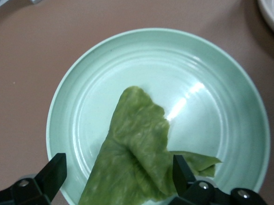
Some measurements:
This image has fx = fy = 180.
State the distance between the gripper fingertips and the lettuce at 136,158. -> It's 0.016 m.
